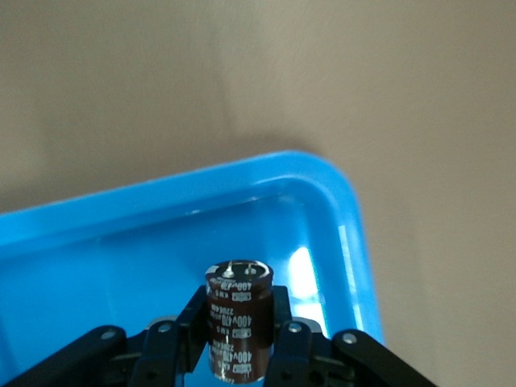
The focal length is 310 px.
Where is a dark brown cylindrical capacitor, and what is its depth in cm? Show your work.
Location: (239, 285)
Edge pixels: (208, 322), (272, 322)
Apparent span = 272 - 208 = 64 px
Physical span ≈ 2.7 cm
Distance = focal length · physical span / apparent span = 310 · 2.7 / 64 = 13.1 cm
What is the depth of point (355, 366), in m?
0.099
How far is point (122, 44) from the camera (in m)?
0.172
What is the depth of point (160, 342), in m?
0.106
